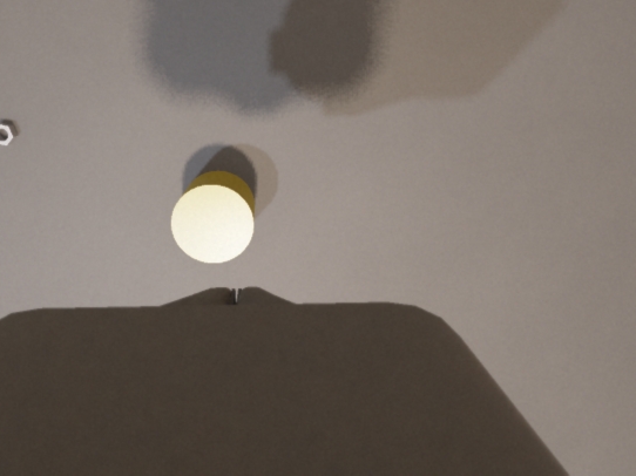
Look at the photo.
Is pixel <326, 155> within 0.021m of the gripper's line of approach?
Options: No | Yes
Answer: No
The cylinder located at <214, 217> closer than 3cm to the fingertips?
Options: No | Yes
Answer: No
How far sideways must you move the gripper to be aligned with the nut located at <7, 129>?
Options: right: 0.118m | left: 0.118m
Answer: left: 0.118m
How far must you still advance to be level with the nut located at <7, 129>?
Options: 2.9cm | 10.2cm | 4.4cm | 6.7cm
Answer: 10.2cm
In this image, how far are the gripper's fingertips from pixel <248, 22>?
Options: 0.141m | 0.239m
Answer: 0.141m
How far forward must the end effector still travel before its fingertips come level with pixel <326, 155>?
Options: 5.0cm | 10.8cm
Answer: 10.8cm
